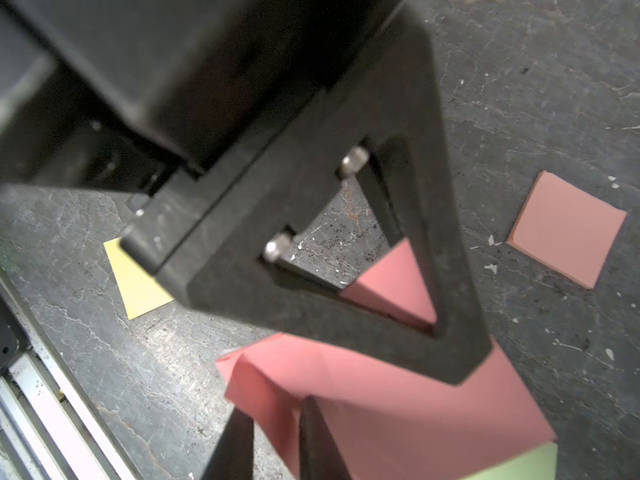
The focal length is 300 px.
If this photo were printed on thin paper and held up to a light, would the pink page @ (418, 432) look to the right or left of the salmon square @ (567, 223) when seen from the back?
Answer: right
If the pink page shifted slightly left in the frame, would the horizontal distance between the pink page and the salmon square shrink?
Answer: no
